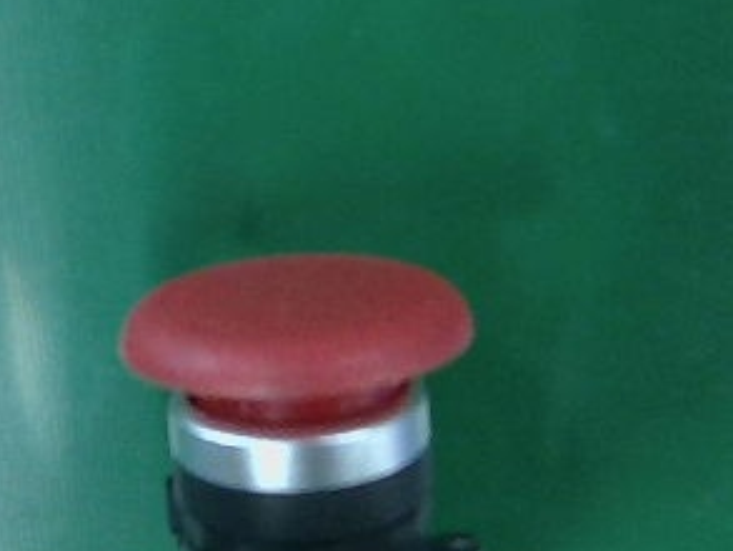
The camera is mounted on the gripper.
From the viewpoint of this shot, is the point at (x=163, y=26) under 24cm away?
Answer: Yes.
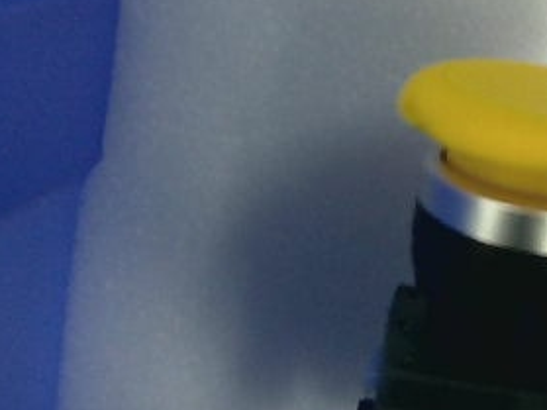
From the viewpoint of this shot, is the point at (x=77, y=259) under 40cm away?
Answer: Yes.
